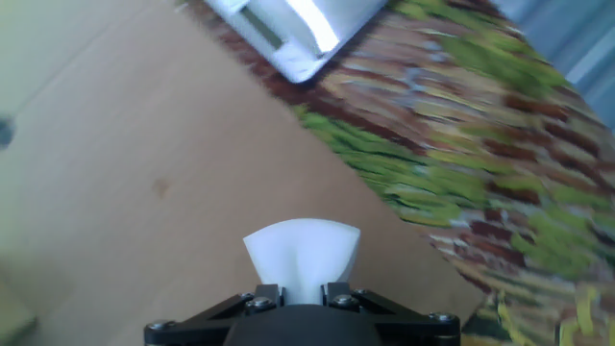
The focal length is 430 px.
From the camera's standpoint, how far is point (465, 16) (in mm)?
349

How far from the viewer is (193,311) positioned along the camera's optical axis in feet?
1.033

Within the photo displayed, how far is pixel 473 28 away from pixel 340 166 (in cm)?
15.5

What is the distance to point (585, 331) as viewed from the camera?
34.1 centimetres

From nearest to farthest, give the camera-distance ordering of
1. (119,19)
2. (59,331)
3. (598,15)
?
(59,331) < (119,19) < (598,15)

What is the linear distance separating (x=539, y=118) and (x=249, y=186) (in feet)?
0.776

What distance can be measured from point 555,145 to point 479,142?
0.062 meters

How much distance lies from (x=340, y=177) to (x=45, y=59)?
0.774 ft

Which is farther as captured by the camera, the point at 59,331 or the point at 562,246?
the point at 562,246

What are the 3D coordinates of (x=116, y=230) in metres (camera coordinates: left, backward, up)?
(0.140, -0.315, -0.044)

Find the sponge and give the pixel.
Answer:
[303, 252]

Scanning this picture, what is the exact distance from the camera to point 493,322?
33.7cm

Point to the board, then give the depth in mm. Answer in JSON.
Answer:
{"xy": [144, 183], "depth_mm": 319}

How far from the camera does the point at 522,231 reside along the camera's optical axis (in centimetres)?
34.3

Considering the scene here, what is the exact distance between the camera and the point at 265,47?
1.086 ft

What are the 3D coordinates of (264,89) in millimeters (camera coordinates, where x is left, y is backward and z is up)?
(35, -332, 61)

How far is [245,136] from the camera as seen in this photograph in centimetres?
32.7

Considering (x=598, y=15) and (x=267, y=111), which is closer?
(x=267, y=111)

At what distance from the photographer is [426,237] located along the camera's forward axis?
33.8cm
